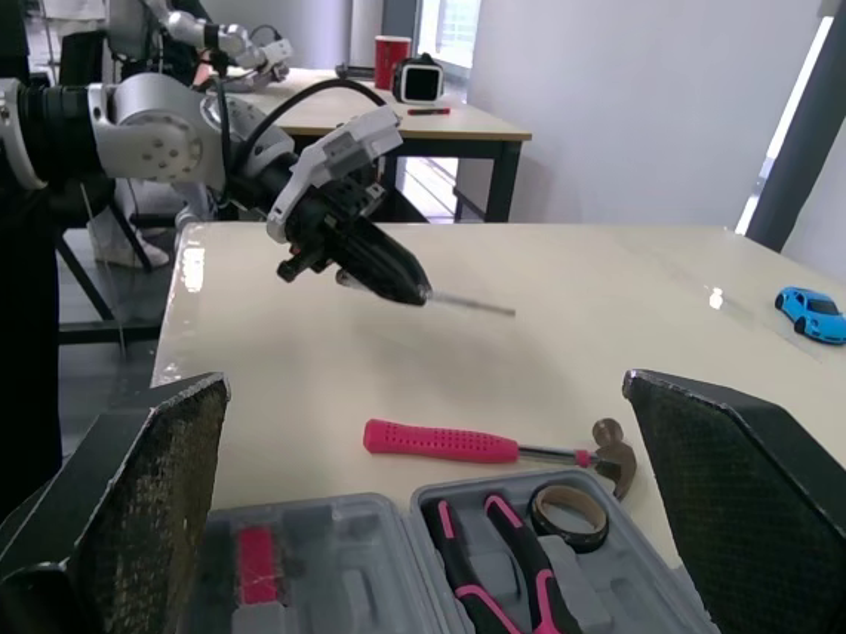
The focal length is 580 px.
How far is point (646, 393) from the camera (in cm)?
9.5
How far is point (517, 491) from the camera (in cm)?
33.2
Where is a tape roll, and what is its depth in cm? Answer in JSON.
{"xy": [557, 495], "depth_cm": 33.1}
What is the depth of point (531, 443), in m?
0.393
